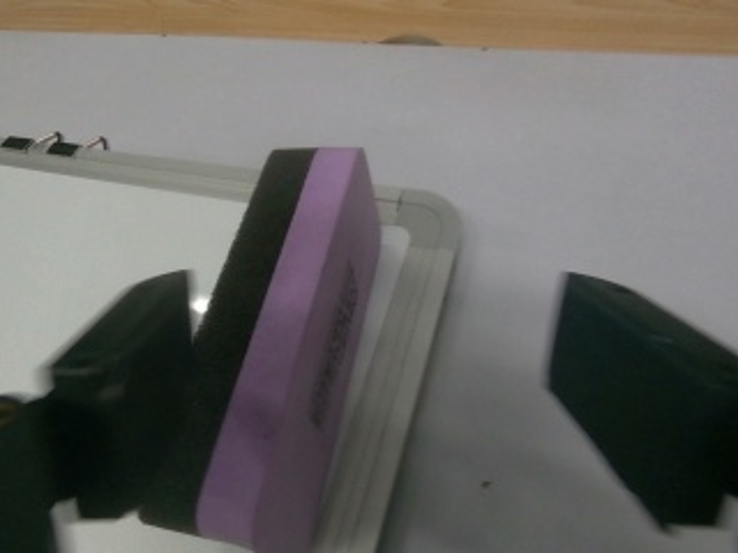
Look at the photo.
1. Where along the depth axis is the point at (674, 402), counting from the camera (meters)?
Approx. 0.070 metres
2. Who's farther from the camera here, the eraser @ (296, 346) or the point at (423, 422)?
The point at (423, 422)
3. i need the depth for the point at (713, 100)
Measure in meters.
Approx. 0.217 metres
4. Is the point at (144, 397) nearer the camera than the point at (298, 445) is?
Yes
